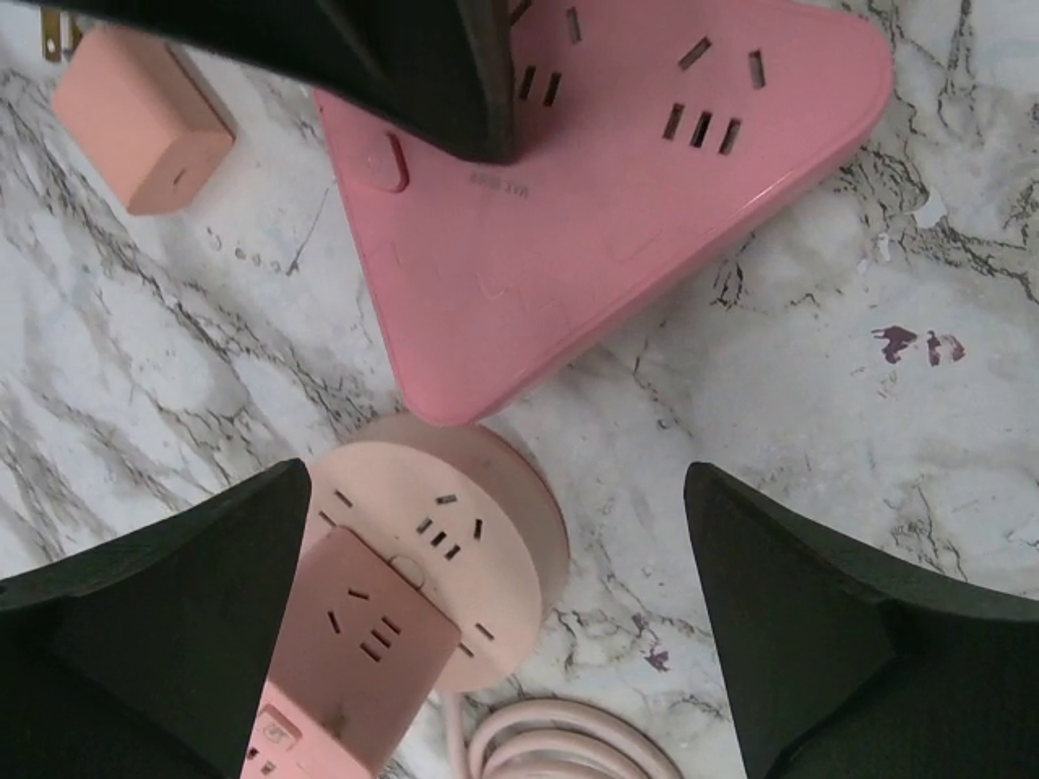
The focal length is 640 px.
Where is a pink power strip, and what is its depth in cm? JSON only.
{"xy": [676, 120], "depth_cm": 14.0}
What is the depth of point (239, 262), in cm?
23.7
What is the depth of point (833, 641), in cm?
7.9
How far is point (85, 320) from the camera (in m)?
0.277
